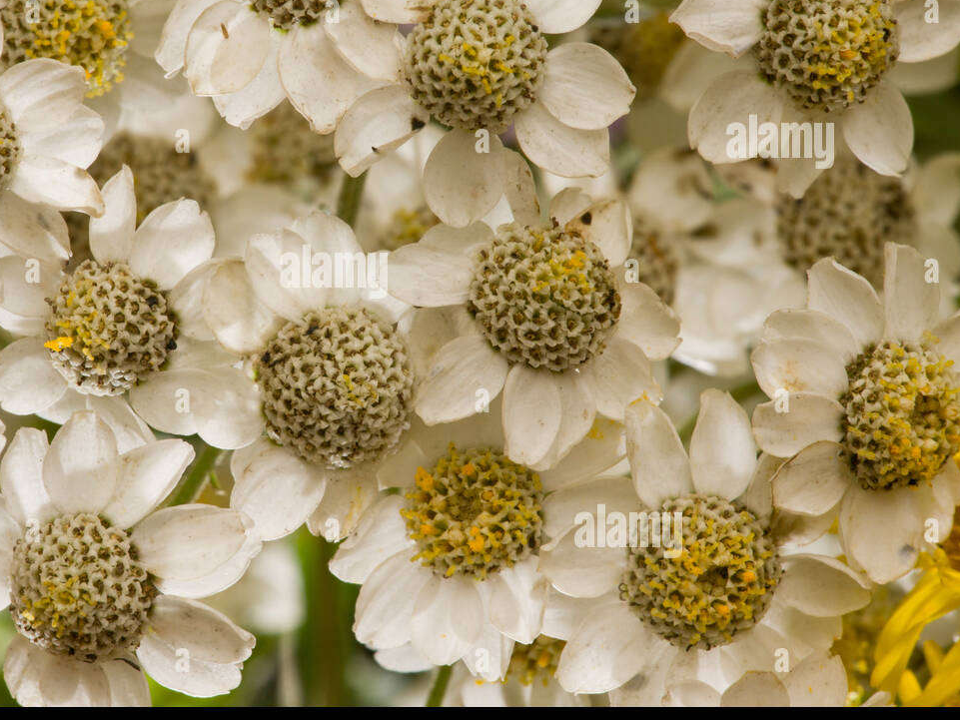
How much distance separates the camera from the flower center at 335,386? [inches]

3.5 inches

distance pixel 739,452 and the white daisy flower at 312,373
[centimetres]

2.2 centimetres

